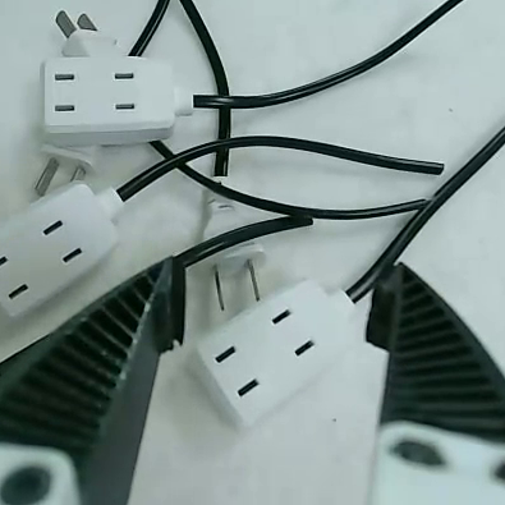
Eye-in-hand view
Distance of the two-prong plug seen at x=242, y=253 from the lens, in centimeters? ~20.5 cm.
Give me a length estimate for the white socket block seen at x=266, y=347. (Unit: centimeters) ~5.7 cm.
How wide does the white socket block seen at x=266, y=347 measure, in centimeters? ~3.0 cm.
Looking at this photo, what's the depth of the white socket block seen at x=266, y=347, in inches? ~7.2 in.
